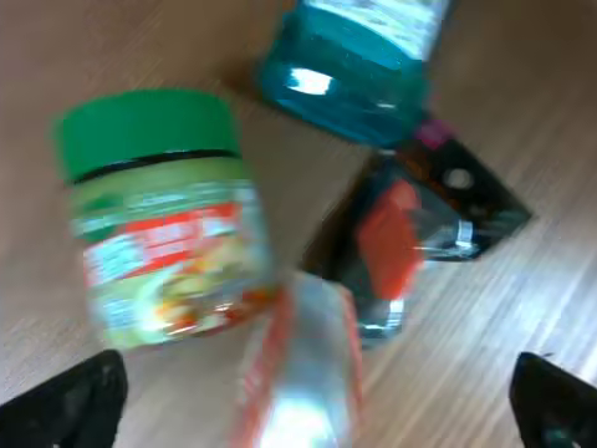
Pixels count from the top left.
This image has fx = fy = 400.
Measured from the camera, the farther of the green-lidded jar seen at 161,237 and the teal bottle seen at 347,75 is the teal bottle.
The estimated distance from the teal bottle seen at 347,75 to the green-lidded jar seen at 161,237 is 100mm.
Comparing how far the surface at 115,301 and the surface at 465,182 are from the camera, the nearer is the surface at 115,301.
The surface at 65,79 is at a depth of 188mm.
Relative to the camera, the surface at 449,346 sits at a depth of 213mm.
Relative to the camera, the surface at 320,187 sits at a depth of 205mm.
